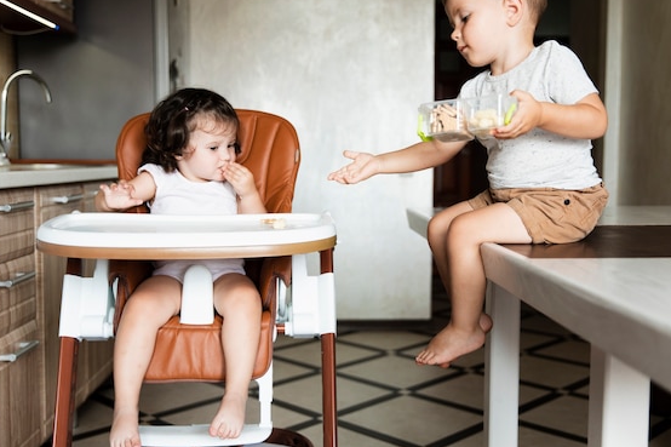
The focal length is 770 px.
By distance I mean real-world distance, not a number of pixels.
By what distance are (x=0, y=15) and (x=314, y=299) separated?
6.66ft

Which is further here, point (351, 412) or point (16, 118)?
point (16, 118)

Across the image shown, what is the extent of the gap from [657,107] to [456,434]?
5.86ft

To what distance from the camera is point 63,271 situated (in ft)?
8.23

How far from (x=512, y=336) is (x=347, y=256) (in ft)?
7.66

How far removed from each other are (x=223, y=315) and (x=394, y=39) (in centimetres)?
258

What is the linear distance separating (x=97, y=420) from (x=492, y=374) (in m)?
1.55

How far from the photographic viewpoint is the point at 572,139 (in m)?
1.40

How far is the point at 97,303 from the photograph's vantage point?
1.67m

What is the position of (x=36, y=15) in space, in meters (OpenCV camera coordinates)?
(-1.12, -0.78, 2.88)

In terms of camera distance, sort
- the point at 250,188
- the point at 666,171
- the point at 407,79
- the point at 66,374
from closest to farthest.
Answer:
1. the point at 66,374
2. the point at 250,188
3. the point at 666,171
4. the point at 407,79

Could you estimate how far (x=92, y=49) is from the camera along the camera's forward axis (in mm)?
3387

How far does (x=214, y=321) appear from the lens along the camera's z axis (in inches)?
64.5

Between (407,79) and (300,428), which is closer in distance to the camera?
(300,428)

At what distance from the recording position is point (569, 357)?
136 inches

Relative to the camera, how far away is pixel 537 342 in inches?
147

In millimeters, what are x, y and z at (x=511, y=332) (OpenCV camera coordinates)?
(388, 240, 1687)

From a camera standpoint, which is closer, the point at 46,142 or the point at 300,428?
the point at 300,428

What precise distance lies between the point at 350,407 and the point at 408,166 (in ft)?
4.65

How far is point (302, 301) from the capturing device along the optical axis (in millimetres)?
1722

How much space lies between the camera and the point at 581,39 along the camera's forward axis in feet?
15.7

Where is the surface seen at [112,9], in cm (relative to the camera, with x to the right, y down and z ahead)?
(-99, -95, 339)

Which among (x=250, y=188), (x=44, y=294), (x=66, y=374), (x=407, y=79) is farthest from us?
(x=407, y=79)
